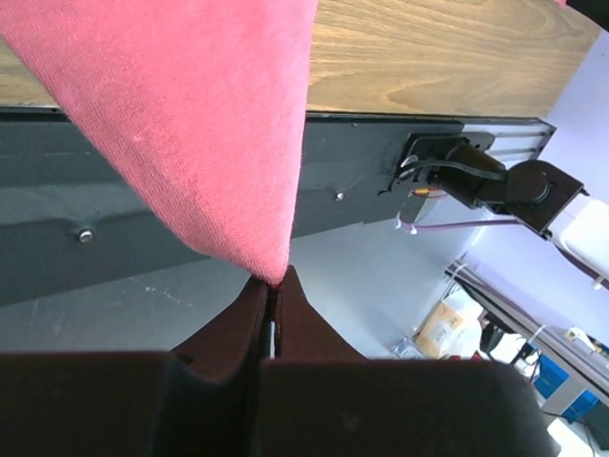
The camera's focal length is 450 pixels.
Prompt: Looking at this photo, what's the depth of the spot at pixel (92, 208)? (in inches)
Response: 11 inches

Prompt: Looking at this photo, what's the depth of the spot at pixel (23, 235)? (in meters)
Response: 0.25 meters

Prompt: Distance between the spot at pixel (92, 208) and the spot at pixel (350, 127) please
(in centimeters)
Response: 22 centimeters

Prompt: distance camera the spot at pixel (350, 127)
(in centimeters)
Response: 40 centimeters

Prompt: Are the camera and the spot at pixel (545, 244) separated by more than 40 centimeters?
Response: Yes

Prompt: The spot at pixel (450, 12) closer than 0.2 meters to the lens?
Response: No

